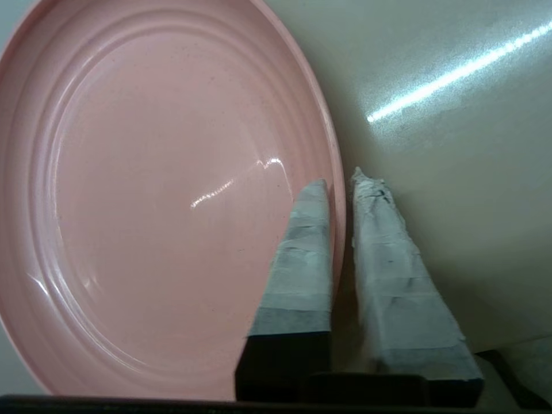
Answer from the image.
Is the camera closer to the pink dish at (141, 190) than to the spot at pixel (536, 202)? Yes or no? No
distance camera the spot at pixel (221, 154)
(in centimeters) About 16.2 cm
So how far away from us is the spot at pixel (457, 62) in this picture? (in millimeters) About 111 mm
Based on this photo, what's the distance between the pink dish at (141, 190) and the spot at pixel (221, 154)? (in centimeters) About 4.7 cm
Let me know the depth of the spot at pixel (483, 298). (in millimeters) About 112 mm
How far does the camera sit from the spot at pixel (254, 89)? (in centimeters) About 15.1 cm
